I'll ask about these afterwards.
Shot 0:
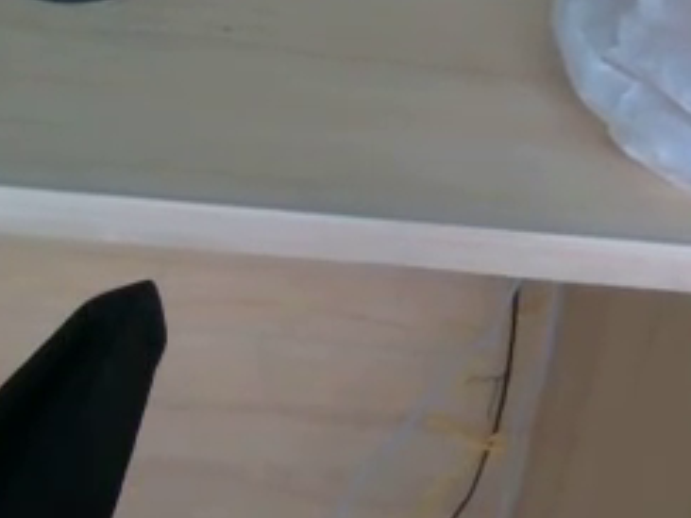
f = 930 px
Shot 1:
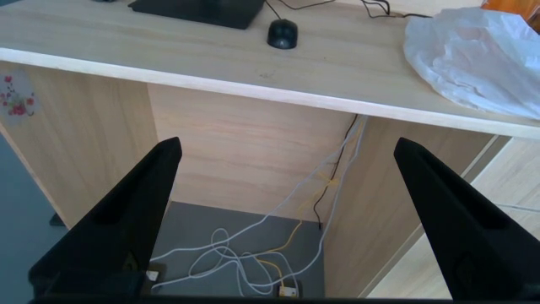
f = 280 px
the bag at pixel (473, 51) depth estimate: 35.8 cm
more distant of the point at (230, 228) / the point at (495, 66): The point at (230, 228)
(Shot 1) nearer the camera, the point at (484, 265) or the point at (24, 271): The point at (484, 265)
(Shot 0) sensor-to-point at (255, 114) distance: 34.9 cm
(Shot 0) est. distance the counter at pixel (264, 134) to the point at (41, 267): 65.1 cm
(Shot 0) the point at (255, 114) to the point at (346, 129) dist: 3.3 cm
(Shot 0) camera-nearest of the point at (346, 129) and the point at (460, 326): The point at (346, 129)
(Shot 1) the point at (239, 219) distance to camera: 124.3 cm
